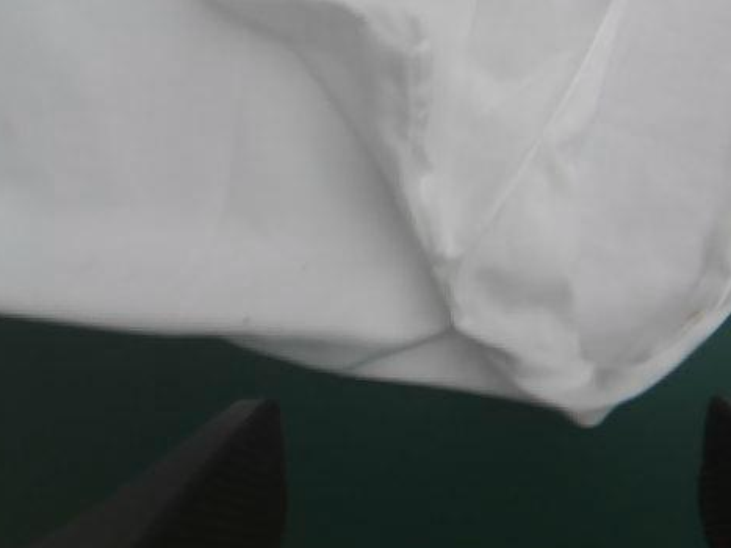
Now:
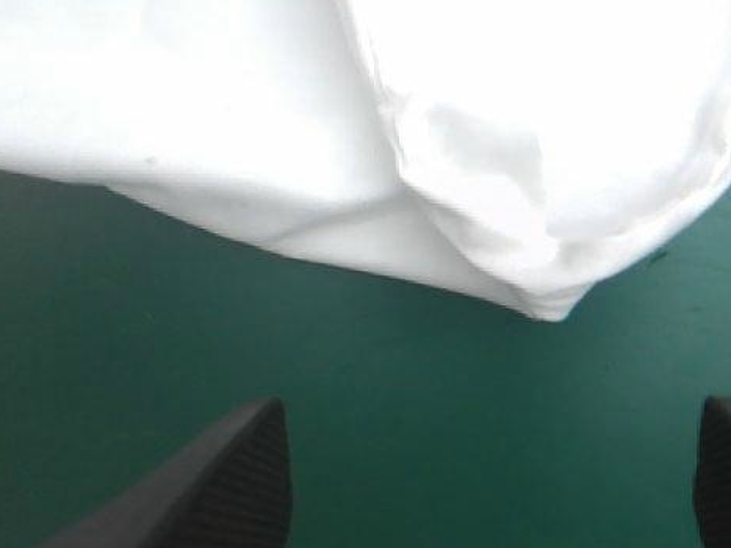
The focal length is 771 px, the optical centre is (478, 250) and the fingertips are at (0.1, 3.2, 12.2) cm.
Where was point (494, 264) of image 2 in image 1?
[539, 388]
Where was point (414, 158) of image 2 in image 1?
[466, 311]
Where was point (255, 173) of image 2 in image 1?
[331, 317]
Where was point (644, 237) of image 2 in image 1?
[665, 361]
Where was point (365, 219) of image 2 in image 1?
[425, 349]
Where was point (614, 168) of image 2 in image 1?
[635, 295]
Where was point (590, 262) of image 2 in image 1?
[621, 384]
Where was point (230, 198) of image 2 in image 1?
[312, 340]
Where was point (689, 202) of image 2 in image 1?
[701, 326]
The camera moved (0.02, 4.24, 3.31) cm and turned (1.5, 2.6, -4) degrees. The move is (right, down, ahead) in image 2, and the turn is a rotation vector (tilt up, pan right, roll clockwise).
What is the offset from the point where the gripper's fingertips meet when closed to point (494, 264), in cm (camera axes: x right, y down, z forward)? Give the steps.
Same point in image 1: (539, 388)
Lens distortion: small
Corrected for the turn = (539, 388) rotated by (-1.5, -2.6, 4) degrees = (494, 411)
Parallax in y = 411 − 264 = 147 px
Pixels from centre = 411 − 250 = 161 px
Depth = (focal length × move down − pixels from centre × move ahead) / parallax = (771 × 4.24 − 161 × 3.31) / 147 = (3269.04 − 532.91) / 147 = 2736.13 / 147 = 18.6 cm
Right of the camera = (x − centre x) × depth / focal length = (494 − 478) × 18.6 / 771 = 0.4 cm
Down from the camera = (y − centre y) × depth / focal length = (264 − 250) × 18.6 / 771 = 0.3 cm
From the fingertips = (right, down, depth) − fingertips = (0.4, 0.3, 18.6) − (0.1, 3.2, 12.2) = (0.3, -2.9, 6.4) cm
Between the fingers? no
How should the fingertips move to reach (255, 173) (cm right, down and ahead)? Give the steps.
Same point in image 1: (331, 317)
Lens distortion: small
Corrected for the turn = (331, 317) rotated by (-1.5, -2.6, 4) degrees = (289, 326)
Parallax in y = 326 − 173 = 153 px
Pixels from centre = 326 − 250 = 76 px
Depth = (focal length × move down − pixels from centre × move ahead) / parallax = (771 × 4.24 − 76 × 3.31) / 153 = (3269.04 − 251.56) / 153 = 3017.48 / 153 = 19.7 cm
Right of the camera = (x − centre x) × depth / focal length = (255 − 478) × 19.7 / 771 = -5.7 cm
Down from the camera = (y − centre y) × depth / focal length = (173 − 250) × 19.7 / 771 = -2.0 cm
From the fingertips = (right, down, depth) − fingertips = (-5.7, -2.0, 19.7) − (0.1, 3.2, 12.2) = (-5.8, -5.2, 7.5) cm
Between the fingers? no
